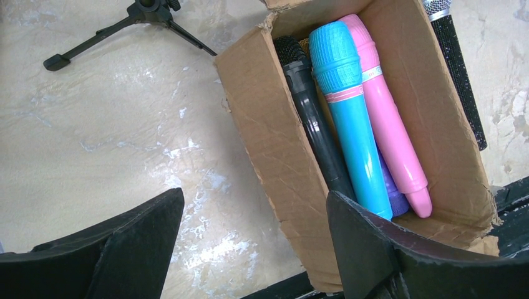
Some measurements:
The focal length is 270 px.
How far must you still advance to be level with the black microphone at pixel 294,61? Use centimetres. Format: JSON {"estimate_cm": 15.3}
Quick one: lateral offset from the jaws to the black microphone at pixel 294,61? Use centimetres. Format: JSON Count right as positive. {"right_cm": 3.2}
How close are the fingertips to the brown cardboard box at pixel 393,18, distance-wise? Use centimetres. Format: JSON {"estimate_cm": 22.2}
